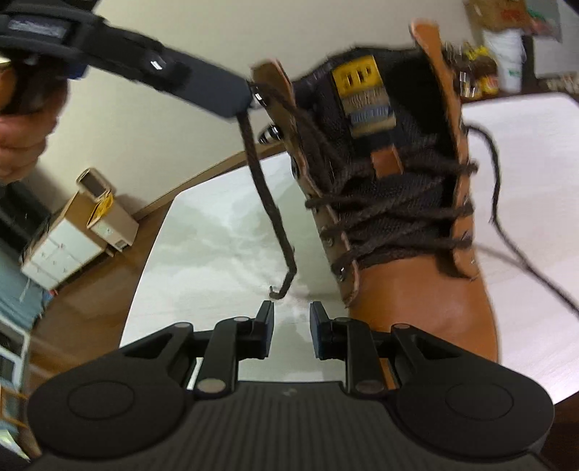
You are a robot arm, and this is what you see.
Q: Which one is farther, camera-wise: the point at [448, 371] or the point at [222, 59]? Tell me briefly.
A: The point at [222, 59], it's more distant.
Q: Which one is farther, camera-wise: the point at [136, 387] or the point at [262, 25]? Tell me briefly.
A: The point at [262, 25], it's more distant.
Q: Which one is farther, camera-wise: the point at [258, 37] or the point at [464, 360]? Tell me briefly.
A: The point at [258, 37], it's more distant.
Q: How far apart are the point at [258, 37] and the point at [136, 387] in real space, point to point in metres? Tell me briefly.
A: approx 1.691m
Q: Tell me how far into the scene the point at [325, 345] sits, measured from the camera. Give it in metres. Tell me briefly.
A: 0.091m or so.
